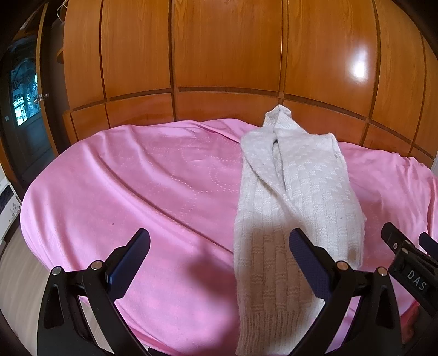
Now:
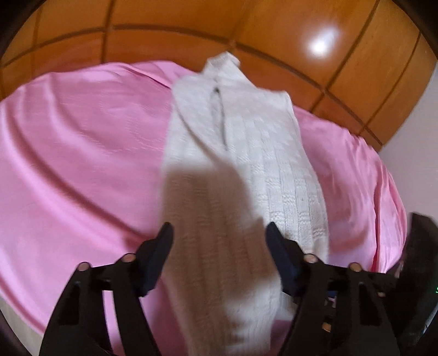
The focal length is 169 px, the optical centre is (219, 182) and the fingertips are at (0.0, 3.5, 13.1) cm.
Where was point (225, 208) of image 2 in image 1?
[284, 228]
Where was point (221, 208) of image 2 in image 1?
[281, 229]
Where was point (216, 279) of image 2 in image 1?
[272, 276]
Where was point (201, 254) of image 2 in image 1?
[264, 259]
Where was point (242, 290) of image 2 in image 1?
[291, 285]
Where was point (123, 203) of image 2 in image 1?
[210, 226]
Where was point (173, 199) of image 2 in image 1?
[246, 223]
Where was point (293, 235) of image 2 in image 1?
[333, 245]
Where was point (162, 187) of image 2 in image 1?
[239, 216]
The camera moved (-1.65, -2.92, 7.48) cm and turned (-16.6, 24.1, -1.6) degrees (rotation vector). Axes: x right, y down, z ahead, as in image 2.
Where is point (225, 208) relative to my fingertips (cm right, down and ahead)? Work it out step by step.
In image 1: (284, 228)
Lens distortion: too large to triangulate
Depth ~ 17.2 cm
Right of the camera = (x - centre x) * depth / focal length = (225 - 219) * 17.2 / 169 = 0.6 cm
Down from the camera = (y - centre y) * depth / focal length = (208 - 182) * 17.2 / 169 = 2.6 cm
From the fingertips = (right, down, depth) - fingertips = (0.6, 2.6, 17.2) - (0.0, 3.5, 13.1) = (0.6, -0.9, 4.1) cm
Between the fingers? no
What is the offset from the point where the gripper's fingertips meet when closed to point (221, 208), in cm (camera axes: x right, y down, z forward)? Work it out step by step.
In image 1: (281, 229)
Lens distortion: too large to triangulate
Depth ~ 17.2 cm
Right of the camera = (x - centre x) * depth / focal length = (221 - 219) * 17.2 / 169 = 0.2 cm
Down from the camera = (y - centre y) * depth / focal length = (208 - 182) * 17.2 / 169 = 2.6 cm
From the fingertips = (right, down, depth) - fingertips = (0.2, 2.6, 17.2) - (0.0, 3.5, 13.1) = (0.2, -0.9, 4.1) cm
Between the fingers? no
